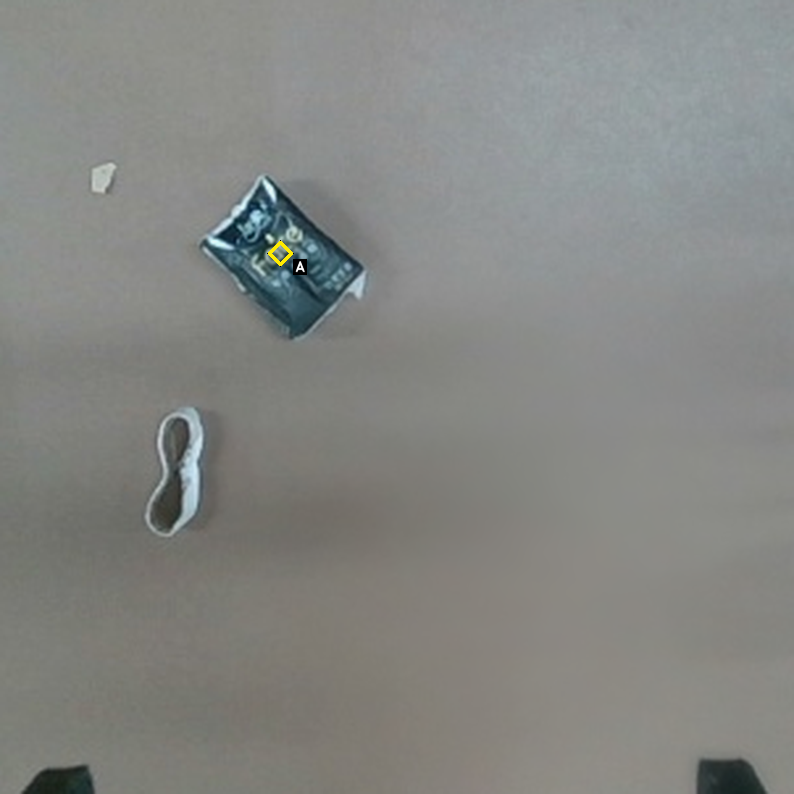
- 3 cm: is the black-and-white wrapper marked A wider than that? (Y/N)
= Y
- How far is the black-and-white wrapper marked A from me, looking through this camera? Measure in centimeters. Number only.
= 54.2
